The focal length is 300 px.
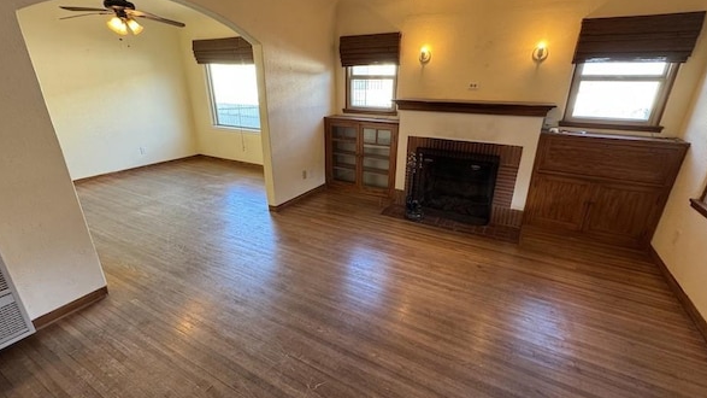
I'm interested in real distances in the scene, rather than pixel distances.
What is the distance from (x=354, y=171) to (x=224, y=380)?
349cm

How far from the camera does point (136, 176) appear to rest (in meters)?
5.50

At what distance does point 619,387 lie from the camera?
5.77ft

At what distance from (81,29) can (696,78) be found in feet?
26.1

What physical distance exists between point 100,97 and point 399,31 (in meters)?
5.01

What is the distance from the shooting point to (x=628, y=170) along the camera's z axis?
313 centimetres

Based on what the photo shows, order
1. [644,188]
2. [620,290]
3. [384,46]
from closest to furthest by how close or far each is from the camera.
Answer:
[620,290] → [644,188] → [384,46]

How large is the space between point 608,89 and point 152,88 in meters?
7.14

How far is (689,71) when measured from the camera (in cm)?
295

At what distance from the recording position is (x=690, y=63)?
2.92 metres

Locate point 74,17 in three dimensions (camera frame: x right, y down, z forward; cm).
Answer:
(-395, -256, 436)

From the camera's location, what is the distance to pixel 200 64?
5965 millimetres

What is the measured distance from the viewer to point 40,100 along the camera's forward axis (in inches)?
76.9

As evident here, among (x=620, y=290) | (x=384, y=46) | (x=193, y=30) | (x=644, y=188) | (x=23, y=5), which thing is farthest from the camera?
(x=193, y=30)

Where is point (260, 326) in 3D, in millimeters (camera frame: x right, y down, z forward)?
(-672, 922, 2204)

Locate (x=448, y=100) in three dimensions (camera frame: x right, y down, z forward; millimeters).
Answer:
(1202, -1238, 3804)

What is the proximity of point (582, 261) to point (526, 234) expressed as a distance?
623 mm

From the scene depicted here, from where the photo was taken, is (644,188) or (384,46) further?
(384,46)

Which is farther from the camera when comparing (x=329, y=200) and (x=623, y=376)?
(x=329, y=200)

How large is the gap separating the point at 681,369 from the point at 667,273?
50.4 inches

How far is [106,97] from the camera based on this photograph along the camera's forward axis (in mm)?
5241

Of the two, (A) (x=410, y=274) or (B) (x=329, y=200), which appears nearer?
(A) (x=410, y=274)

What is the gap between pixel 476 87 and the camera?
3.84 metres
